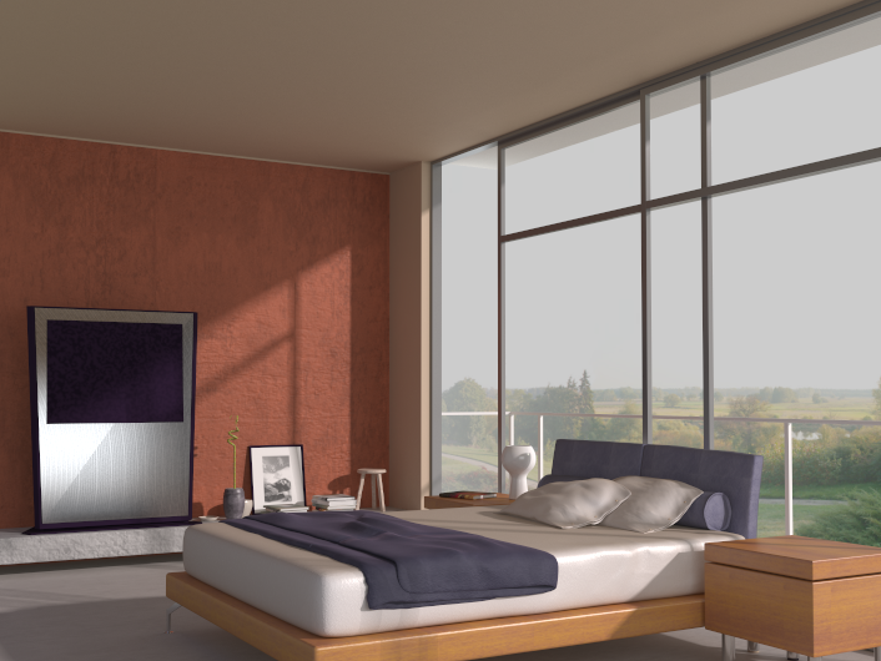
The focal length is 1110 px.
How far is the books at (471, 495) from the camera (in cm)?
721.1
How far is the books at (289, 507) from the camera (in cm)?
866.3
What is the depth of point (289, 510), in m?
8.646
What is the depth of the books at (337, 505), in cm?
884.0
